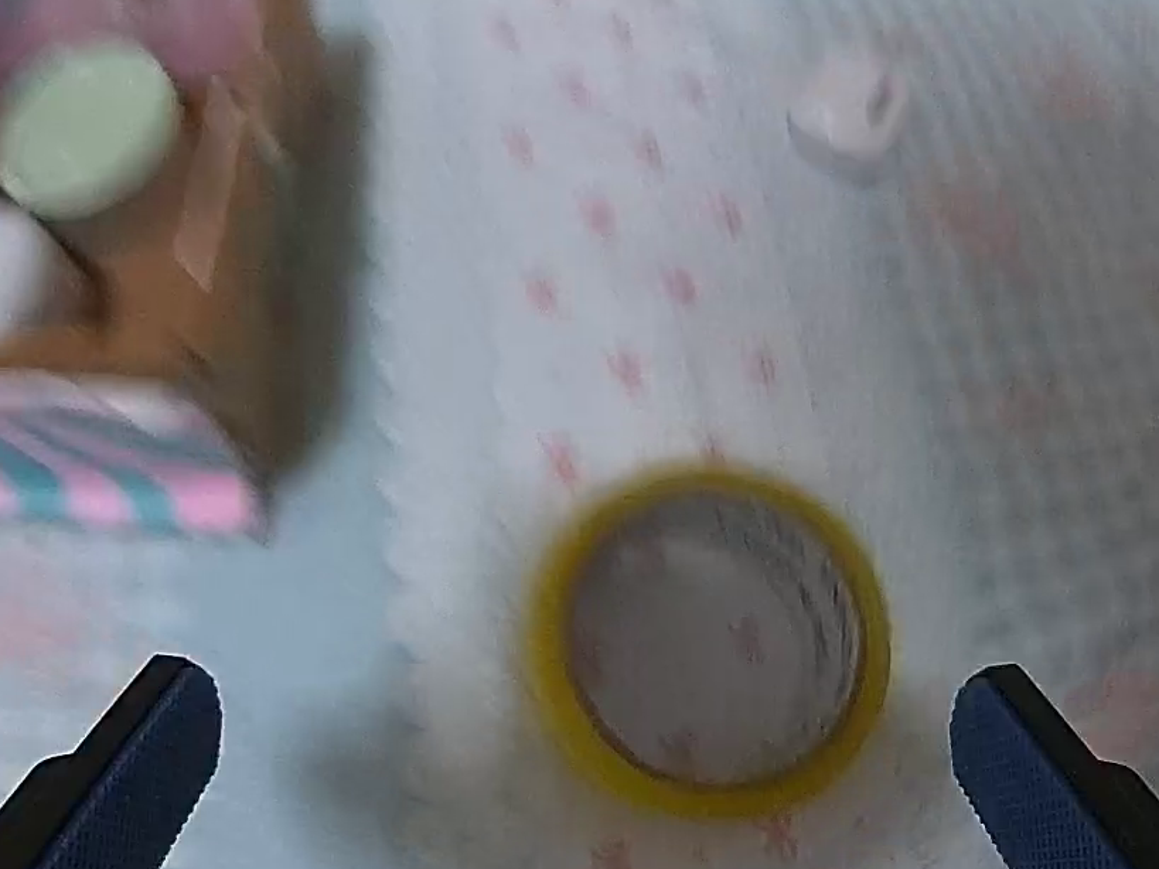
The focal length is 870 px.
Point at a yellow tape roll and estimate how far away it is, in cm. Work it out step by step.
Pixel: (631, 599)
Edges: (707, 466), (707, 818)
Apparent size = 818 - 466 = 352 px
Actual size ≈ 10.1 cm
Depth = focal length · actual size / apparent size = 870 · 10.1 / 352 = 25.0 cm
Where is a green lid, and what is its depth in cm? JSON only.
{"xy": [81, 132], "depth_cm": 24.5}
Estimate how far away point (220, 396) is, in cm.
19.3
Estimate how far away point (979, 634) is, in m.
0.263
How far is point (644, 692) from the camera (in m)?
0.243
